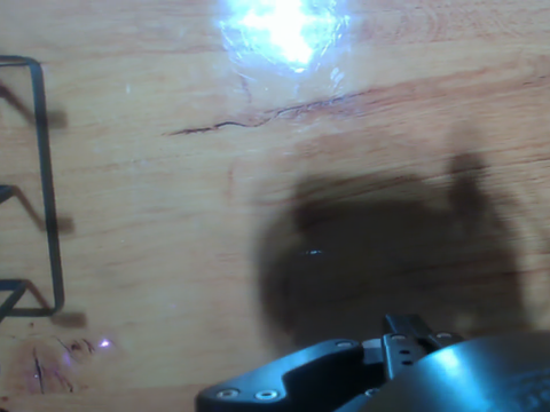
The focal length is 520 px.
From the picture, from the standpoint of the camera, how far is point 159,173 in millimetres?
416

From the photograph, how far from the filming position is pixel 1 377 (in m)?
0.459

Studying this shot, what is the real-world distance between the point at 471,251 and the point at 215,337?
227 millimetres

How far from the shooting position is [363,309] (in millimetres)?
435

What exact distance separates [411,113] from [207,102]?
0.158 meters

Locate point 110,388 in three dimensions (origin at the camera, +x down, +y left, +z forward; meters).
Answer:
(0.157, 0.140, 0.458)

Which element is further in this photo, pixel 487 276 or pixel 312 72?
pixel 487 276

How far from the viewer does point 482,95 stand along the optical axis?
0.394m

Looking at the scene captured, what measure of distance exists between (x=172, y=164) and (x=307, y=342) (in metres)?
0.187

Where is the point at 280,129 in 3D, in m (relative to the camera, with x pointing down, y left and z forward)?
(-0.060, -0.004, 0.405)

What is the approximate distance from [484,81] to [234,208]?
0.721 feet

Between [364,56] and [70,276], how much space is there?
0.294 meters

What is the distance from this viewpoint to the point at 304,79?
1.301 feet

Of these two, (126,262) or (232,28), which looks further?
(126,262)

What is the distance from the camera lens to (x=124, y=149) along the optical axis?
41.3cm

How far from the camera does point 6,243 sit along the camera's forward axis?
43.3 centimetres

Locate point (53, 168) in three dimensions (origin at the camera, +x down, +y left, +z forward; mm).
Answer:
(-29, 171, 419)

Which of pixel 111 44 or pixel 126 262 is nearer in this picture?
pixel 111 44

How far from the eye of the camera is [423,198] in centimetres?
41.3

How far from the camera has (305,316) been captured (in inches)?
17.24

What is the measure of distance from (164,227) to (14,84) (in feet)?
0.500
